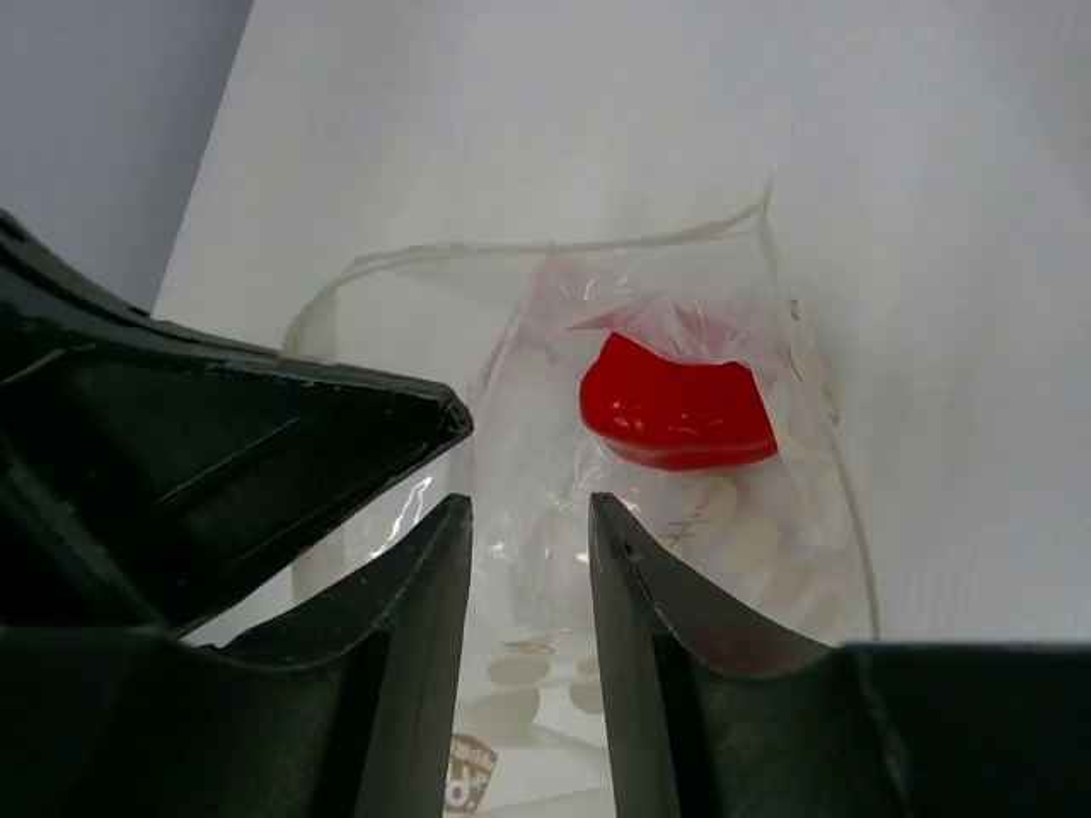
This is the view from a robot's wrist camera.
grip width for the red pepper located at (669,416) ... 5cm
real length of the red pepper located at (669,416) ... 9cm
more remote of the bag located at (505,322) and the red pepper located at (669,416) ... the bag
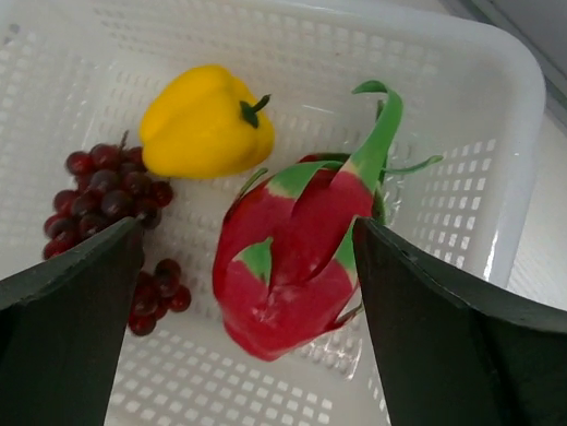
grip width for the pepper located at (205,130) ... 9cm
